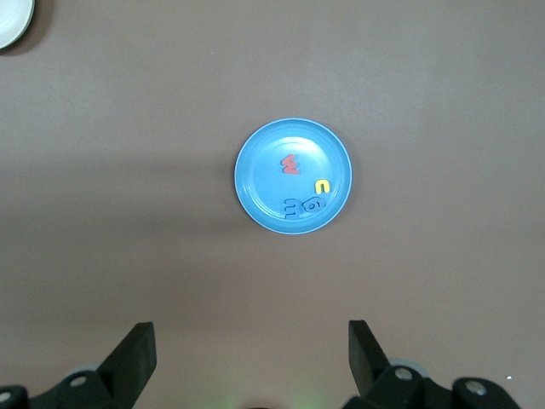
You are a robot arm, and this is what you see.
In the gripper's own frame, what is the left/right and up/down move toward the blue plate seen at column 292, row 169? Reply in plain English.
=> 4.6 cm to the right and 7.4 cm up.
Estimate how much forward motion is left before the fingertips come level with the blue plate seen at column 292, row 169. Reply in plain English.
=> 41.8 cm more.
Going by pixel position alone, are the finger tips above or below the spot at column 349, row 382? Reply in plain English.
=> In the photo, the finger tips are above the spot at column 349, row 382.
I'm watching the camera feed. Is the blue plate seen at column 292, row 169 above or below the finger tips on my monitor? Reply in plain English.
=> The blue plate seen at column 292, row 169 appears above the finger tips in the picture.
